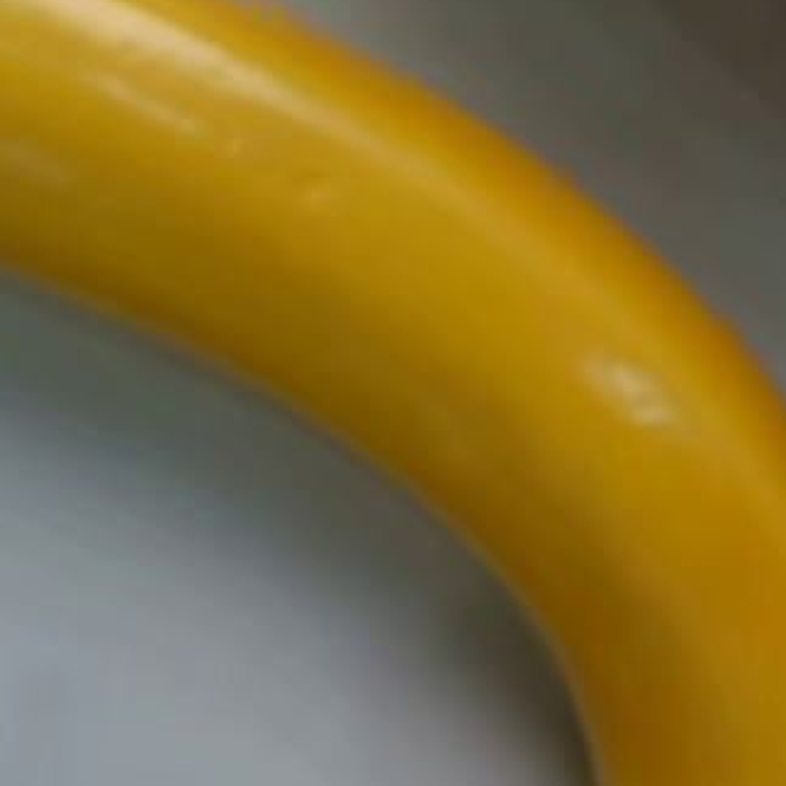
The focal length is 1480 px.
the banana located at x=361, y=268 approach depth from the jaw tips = 5.0 centimeters.
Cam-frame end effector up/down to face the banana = Up.
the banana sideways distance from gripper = 0.7 centimeters to the left.
